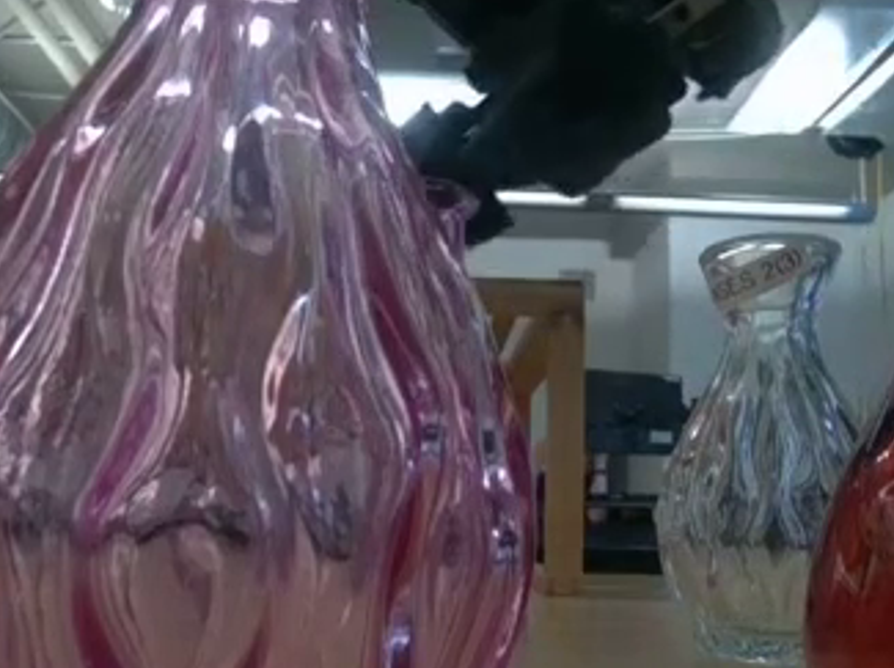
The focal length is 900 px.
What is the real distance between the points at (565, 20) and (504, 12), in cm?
6.0
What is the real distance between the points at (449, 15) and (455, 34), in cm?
0.8
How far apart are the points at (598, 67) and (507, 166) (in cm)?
5.0
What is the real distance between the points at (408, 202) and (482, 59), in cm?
8.3
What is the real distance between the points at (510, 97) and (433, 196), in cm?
5.7
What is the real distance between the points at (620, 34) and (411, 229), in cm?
9.4
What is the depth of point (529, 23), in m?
0.304
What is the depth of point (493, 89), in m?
0.353
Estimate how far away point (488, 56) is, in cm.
36.8
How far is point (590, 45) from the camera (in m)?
0.297
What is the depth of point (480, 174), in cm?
28.4
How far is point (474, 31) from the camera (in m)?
0.358
